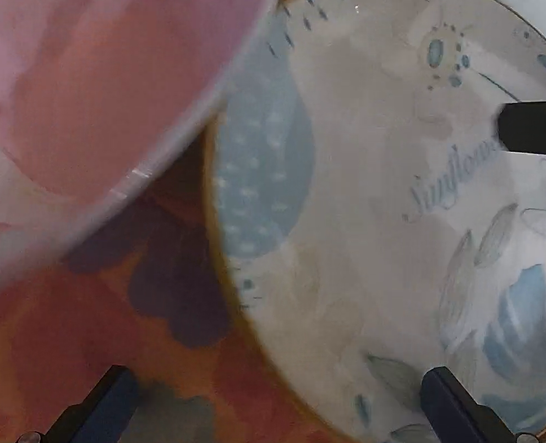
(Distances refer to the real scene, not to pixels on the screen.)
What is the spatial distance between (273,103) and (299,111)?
0.036ft

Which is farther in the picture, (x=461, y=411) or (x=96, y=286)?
(x=96, y=286)

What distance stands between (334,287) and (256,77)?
72 millimetres

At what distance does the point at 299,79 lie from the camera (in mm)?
111

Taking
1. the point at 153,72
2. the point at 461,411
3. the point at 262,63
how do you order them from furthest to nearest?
the point at 153,72 > the point at 262,63 > the point at 461,411

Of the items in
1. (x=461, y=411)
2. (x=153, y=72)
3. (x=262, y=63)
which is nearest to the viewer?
(x=461, y=411)

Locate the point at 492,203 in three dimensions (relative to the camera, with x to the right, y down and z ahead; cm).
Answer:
(9.2, -1.1, 12.1)

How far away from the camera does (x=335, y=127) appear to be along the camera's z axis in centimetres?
11.7

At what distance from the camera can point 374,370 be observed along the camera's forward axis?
100mm

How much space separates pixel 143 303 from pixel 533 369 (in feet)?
0.531

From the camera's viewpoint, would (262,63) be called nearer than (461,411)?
No

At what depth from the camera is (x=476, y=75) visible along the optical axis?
0.128m

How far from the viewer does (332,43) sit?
0.115m

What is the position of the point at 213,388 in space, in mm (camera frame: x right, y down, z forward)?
(-21, 58, 106)

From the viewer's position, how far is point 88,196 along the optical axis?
11.2 cm

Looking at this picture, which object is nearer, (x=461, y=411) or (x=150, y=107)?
(x=461, y=411)

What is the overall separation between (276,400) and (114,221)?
0.086 meters

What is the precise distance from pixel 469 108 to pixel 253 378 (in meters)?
0.143

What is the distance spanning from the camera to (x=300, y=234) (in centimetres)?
10.6

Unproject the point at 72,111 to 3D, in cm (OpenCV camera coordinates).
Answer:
(-8.1, -4.8, 11.6)

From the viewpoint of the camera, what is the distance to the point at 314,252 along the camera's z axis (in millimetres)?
107

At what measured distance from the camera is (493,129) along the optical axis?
0.125 m

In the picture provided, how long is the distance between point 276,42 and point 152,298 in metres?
0.096
